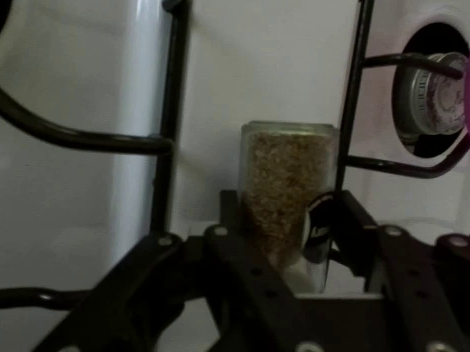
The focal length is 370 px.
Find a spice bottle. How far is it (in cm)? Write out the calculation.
Pixel: (286, 166)
Edge pixels: (282, 271), (290, 122)
Size in pixels = sqrt((290 - 282)^2 + (271 - 122)^2) = 149 px
Real size ≈ 5.9 cm
Depth = focal length * real size / size in pixels = 370 * 5.9 / 149 = 14.7 cm
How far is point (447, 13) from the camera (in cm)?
26.7
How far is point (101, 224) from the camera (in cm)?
17.8
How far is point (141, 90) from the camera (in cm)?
16.8
